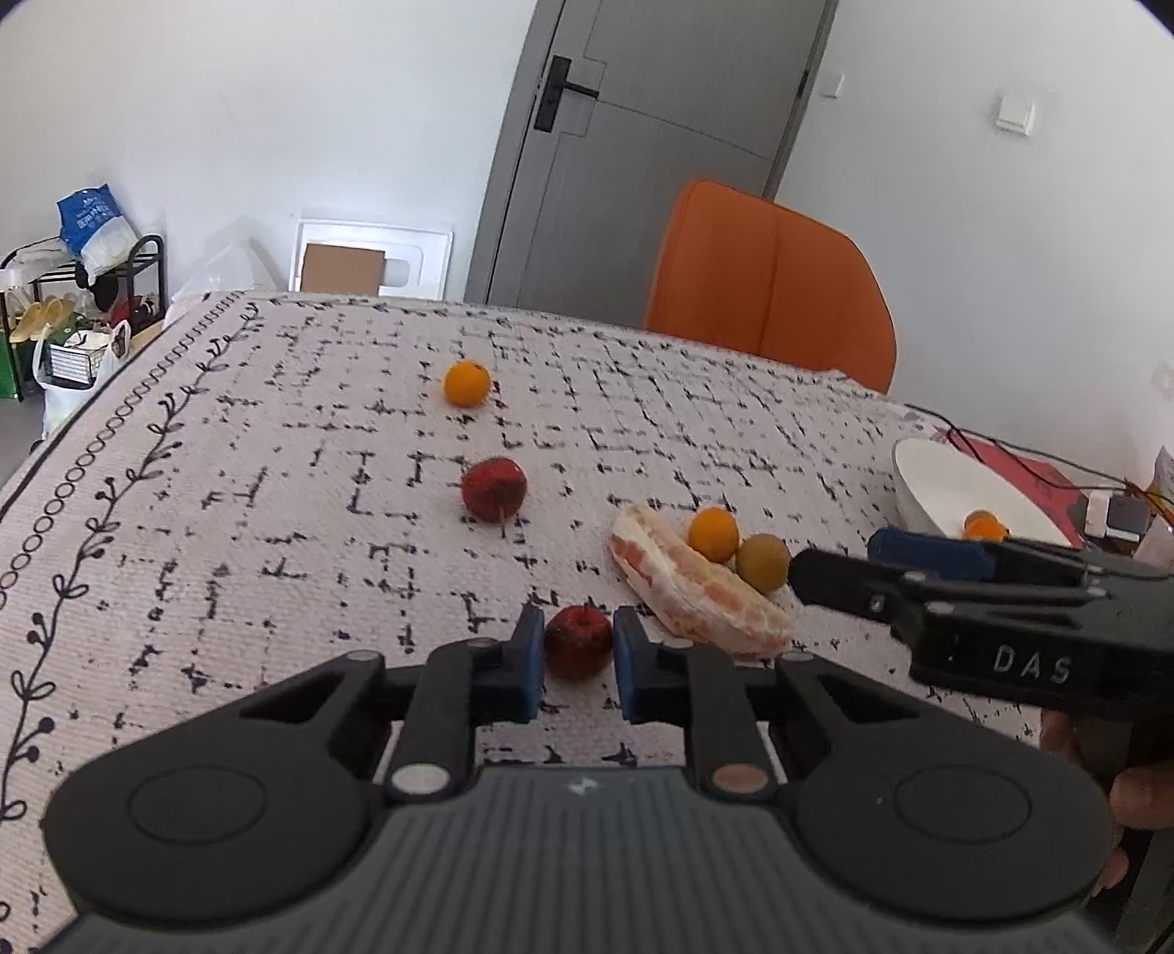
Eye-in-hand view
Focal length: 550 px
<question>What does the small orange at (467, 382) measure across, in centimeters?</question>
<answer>2.6 centimeters</answer>
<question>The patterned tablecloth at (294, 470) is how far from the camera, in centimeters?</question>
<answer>20.9 centimeters</answer>
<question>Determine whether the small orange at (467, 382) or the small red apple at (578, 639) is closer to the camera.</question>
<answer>The small red apple</answer>
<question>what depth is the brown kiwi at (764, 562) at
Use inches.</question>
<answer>8.6 inches</answer>
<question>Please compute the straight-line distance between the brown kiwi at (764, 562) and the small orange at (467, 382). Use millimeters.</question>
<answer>173 millimeters</answer>
